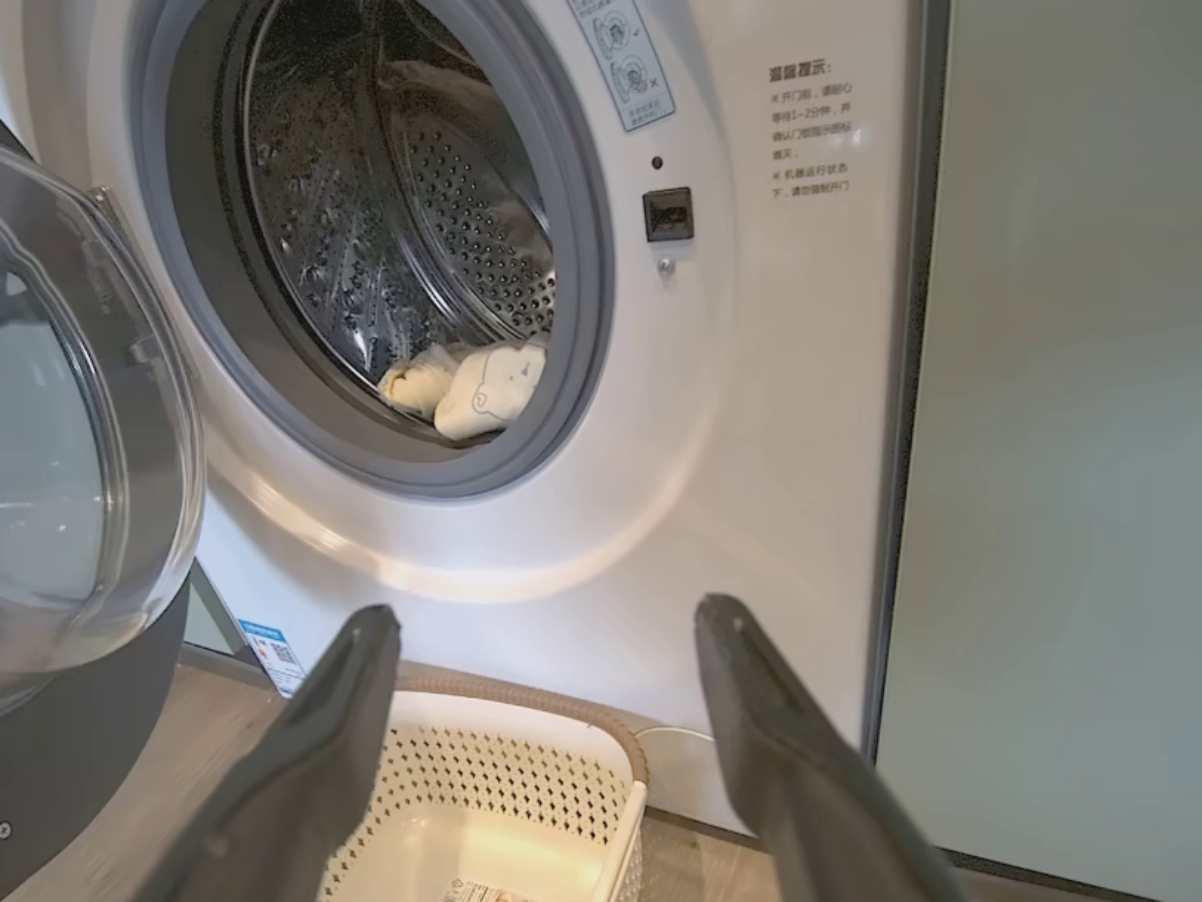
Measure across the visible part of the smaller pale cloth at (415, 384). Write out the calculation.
Actual span ~ 6.0 cm
Opposite edges: (401, 409), (438, 345)
Span in pixels = sqrt((438 - 401)**2 + (409 - 345)**2) = 74 px
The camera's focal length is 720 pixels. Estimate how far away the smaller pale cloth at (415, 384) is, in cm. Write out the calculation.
Distance from the camera = focal length * actual span / span in pixels = 720 * 6.0 / 74 = 58.4 cm
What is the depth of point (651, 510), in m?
0.421
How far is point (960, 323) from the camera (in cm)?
28.2
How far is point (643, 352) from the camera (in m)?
0.371
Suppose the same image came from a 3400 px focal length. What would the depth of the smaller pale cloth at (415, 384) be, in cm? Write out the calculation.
Distance from the camera = focal length * actual span / span in pixels = 3400 * 6.0 / 74 = 275.7 cm
